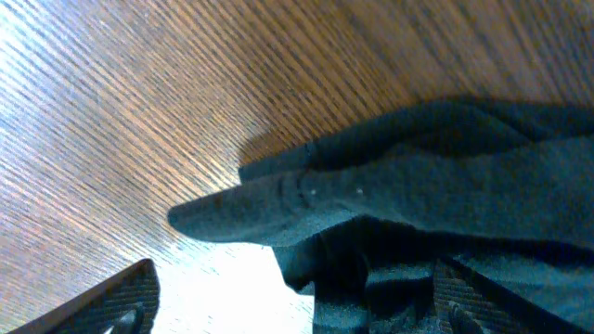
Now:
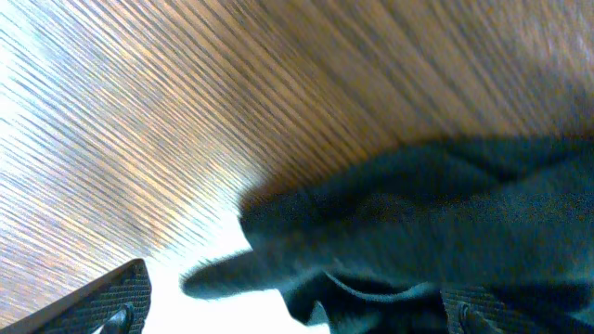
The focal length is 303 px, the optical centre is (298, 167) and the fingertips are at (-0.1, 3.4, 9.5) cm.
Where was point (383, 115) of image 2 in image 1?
[405, 69]
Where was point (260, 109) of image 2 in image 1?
[270, 53]
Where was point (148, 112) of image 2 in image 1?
[148, 50]
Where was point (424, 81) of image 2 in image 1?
[453, 32]
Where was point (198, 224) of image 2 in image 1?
[198, 184]
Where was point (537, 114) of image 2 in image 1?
[575, 82]
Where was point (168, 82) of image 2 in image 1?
[173, 17]
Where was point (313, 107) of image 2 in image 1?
[329, 56]
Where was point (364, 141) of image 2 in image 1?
[381, 98]
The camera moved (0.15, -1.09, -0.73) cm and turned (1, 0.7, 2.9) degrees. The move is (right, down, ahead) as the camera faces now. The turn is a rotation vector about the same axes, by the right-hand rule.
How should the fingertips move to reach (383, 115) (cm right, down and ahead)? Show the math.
In image 1: (405, 69)
Lens distortion: small
Without the rotation = (405, 69) rotated by (-1, -0.7, -2.9) degrees = (395, 70)
Disparity in y = 70 - 115 = -45 px
Pixels from centre = 70 - 167 = -97 px
Depth = (focal length * move down - pixels from centre * move ahead) / disparity = (303 * (-1.09) - (-97) * (-0.73)) / (-45) = (-330.27 - 70.81) / (-45) = -401.08 / (-45) = 8.9 cm
Right of the camera = (x - centre x) * depth / focal length = (383 - 298) * 8.9 / 303 = 2.5 cm
Down from the camera = (y - centre y) * depth / focal length = (115 - 167) * 8.9 / 303 = -1.5 cm
Offset = (right, down, depth) - fingertips = (2.5, -1.5, 8.9) - (-0.1, 3.4, 9.5) = (2.6, -4.9, -0.6) cm
If I closed now, would that point be between the fingertips? no
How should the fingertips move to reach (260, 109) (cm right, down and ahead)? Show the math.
In image 1: (270, 53)
Lens distortion: small
Without the rotation = (270, 53) rotated by (-1, -0.7, -2.9) degrees = (261, 60)
Disparity in y = 60 - 109 = -49 px
Pixels from centre = 60 - 167 = -107 px
Depth = (focal length * move down - pixels from centre * move ahead) / disparity = (303 * (-1.09) - (-107) * (-0.73)) / (-49) = (-330.27 - 78.11) / (-49) = -408.38 / (-49) = 8.3 cm
Right of the camera = (x - centre x) * depth / focal length = (260 - 298) * 8.3 / 303 = -1.0 cm
Down from the camera = (y - centre y) * depth / focal length = (109 - 167) * 8.3 / 303 = -1.6 cm
Offset = (right, down, depth) - fingertips = (-1.0, -1.6, 8.3) - (-0.1, 3.4, 9.5) = (-0.9, -5.0, -1.2) cm
If I closed now, would that point be between the fingertips? no
